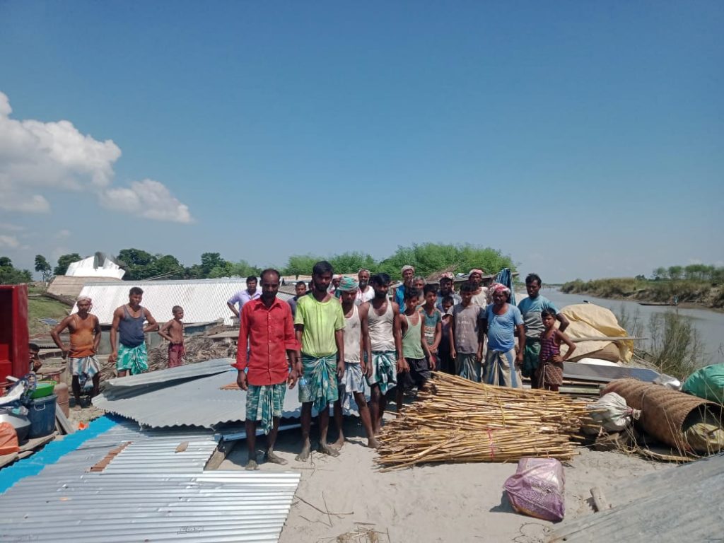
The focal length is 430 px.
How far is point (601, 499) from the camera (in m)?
3.270
